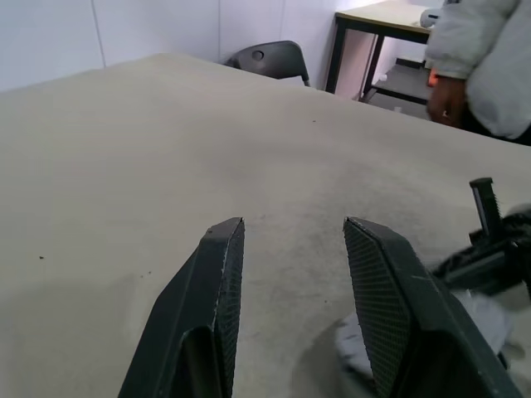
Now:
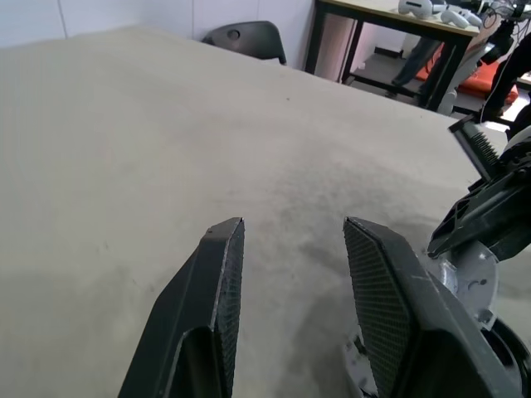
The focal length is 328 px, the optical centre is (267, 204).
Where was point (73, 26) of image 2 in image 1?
[110, 56]
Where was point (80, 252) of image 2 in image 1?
[126, 275]
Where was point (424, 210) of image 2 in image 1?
[455, 230]
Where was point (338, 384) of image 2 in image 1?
out of view
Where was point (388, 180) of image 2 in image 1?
[417, 200]
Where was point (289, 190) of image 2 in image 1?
[320, 212]
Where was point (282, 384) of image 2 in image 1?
out of view
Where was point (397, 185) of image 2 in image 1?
[426, 205]
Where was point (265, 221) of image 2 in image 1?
[298, 244]
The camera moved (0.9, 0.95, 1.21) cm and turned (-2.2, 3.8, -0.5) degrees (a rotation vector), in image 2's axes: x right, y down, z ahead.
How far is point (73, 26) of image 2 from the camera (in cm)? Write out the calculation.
Same point in image 1: (110, 56)
Lens distortion: too large to triangulate
Depth by eye ≈ 56.9 cm
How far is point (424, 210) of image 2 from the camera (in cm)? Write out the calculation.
Same point in image 1: (455, 230)
Lens distortion: small
With the camera's turn undone = (455, 230) rotated by (2.2, -3.8, 0.5) degrees = (427, 218)
Disparity in y = 218 − 210 = 8 px, too small to triangulate
Depth by eye ≈ 33.5 cm
